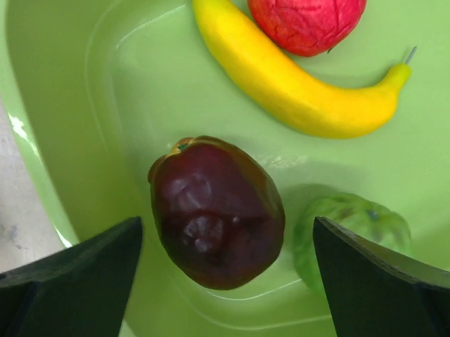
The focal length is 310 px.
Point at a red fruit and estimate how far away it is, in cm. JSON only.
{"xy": [308, 21], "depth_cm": 16.6}
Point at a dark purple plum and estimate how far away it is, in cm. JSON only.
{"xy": [216, 211], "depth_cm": 14.7}
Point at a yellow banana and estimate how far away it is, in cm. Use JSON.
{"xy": [294, 80], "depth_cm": 18.5}
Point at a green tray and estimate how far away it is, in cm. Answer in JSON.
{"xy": [68, 105], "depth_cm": 15.7}
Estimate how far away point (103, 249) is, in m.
0.100
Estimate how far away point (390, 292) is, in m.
0.079
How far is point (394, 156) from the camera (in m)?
0.241
